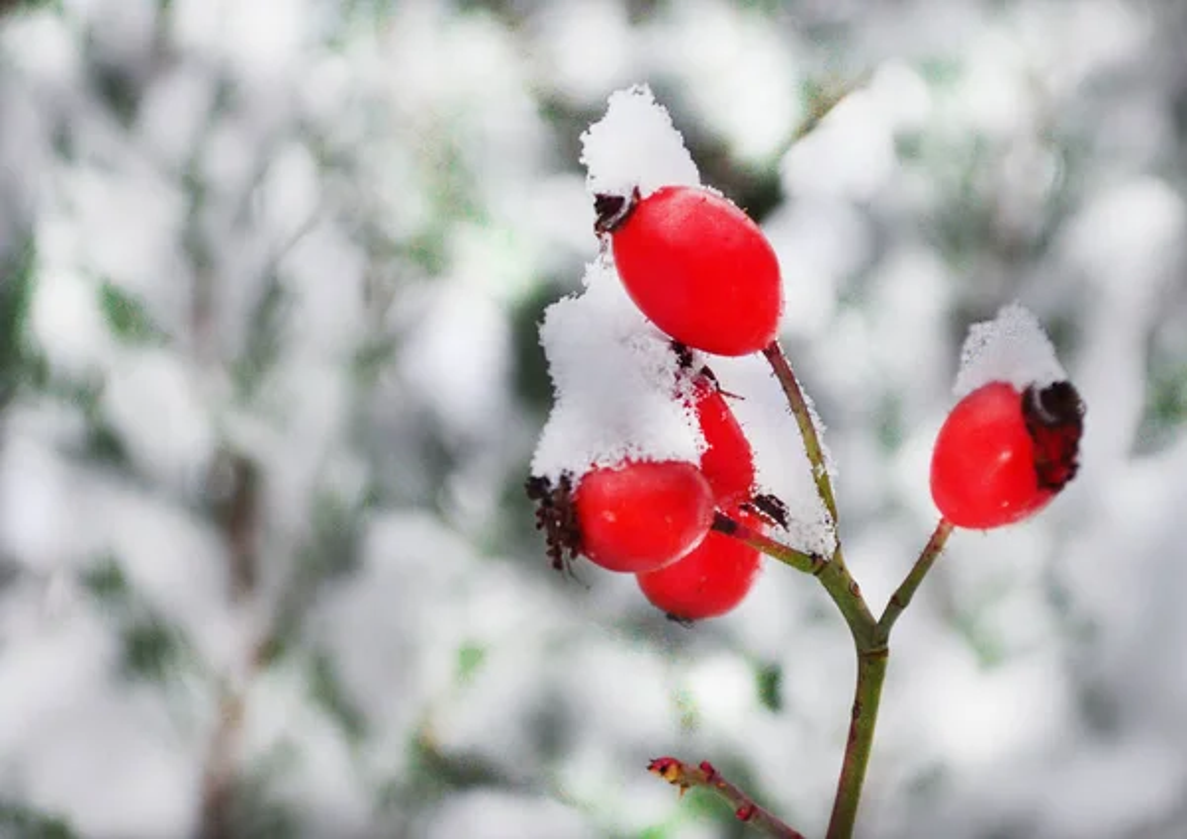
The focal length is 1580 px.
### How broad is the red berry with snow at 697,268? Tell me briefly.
Roughly 1.2 centimetres.

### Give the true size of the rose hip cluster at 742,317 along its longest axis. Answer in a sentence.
That's around 4.8 centimetres.

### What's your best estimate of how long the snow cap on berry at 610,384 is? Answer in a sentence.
That's around 1.8 centimetres.

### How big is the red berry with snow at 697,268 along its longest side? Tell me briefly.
Approximately 2.0 centimetres.

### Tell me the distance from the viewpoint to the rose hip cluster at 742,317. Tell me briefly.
Maybe 14.0 centimetres.

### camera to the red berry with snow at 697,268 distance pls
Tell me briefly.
Estimated at 13.7 centimetres.

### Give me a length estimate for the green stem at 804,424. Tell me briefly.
About 1.7 centimetres.

